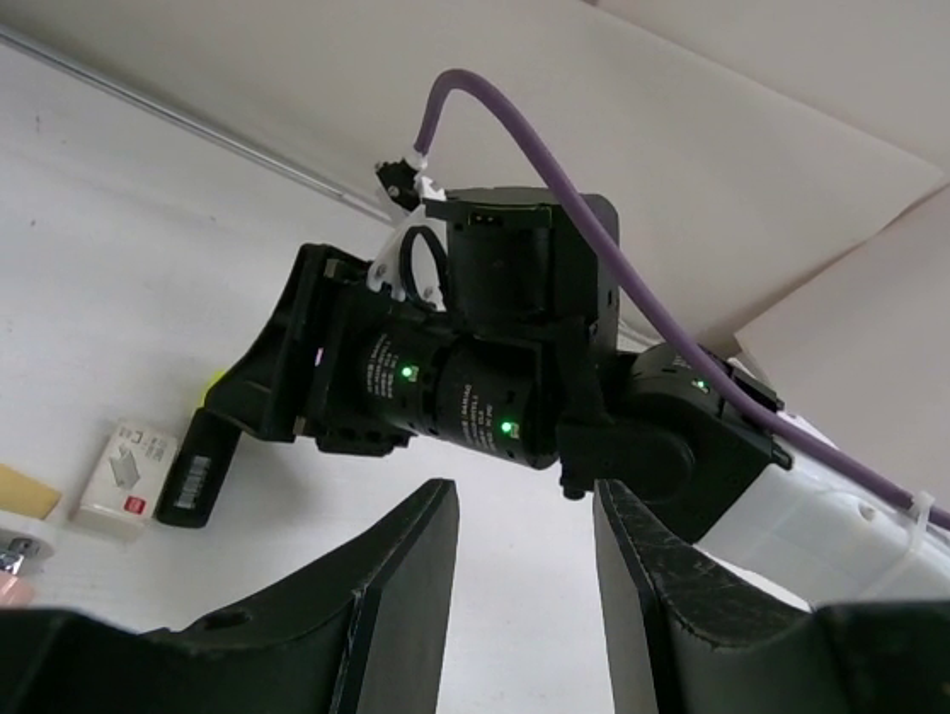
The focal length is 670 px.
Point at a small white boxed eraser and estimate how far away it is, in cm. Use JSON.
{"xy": [126, 481], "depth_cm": 32.3}
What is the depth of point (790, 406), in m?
0.92
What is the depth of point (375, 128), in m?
0.60
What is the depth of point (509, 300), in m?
0.26
